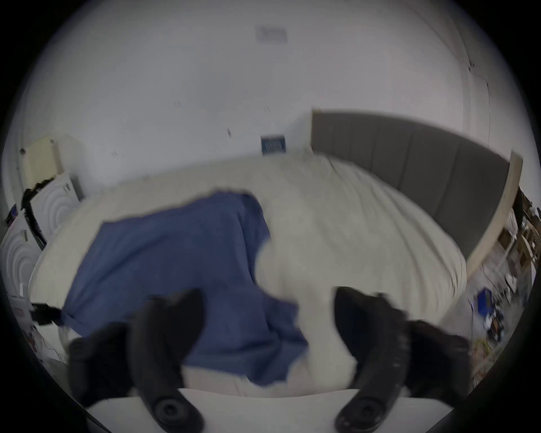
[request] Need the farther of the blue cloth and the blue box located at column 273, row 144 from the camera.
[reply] The blue box
